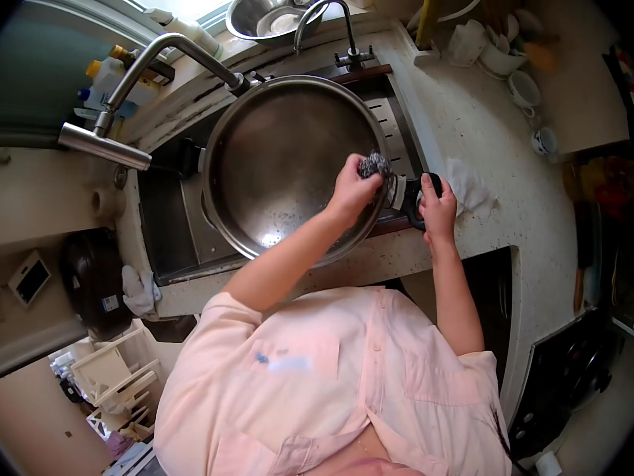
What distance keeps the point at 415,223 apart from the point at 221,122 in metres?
0.404

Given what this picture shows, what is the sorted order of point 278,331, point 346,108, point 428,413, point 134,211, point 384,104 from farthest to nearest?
point 134,211, point 384,104, point 346,108, point 278,331, point 428,413

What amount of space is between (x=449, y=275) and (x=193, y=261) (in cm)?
81.1

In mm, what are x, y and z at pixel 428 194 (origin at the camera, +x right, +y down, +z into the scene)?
(172, -67, 342)

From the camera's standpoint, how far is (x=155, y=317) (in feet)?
2.093

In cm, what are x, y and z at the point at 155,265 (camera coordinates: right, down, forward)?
(-50.8, 8.5, 63.9)

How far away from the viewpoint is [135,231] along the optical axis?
626mm

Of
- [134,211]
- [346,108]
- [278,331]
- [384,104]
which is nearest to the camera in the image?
[278,331]

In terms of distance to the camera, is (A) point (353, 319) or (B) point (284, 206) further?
(B) point (284, 206)

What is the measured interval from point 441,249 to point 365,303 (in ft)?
0.464

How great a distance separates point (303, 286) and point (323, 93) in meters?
0.392

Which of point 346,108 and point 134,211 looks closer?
point 346,108

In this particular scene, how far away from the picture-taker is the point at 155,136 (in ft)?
1.889

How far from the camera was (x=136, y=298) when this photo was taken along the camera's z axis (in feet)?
1.936

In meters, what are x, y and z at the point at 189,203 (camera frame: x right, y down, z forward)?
(-0.476, -0.133, 0.819)

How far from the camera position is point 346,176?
34.4 centimetres

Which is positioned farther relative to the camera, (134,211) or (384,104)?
(134,211)

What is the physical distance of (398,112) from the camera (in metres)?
0.512

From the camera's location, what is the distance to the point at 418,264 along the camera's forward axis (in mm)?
481

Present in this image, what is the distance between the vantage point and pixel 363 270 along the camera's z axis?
1.656 feet

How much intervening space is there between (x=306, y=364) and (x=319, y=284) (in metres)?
0.293

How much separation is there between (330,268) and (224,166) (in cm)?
31.6

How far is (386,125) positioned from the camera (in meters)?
0.522
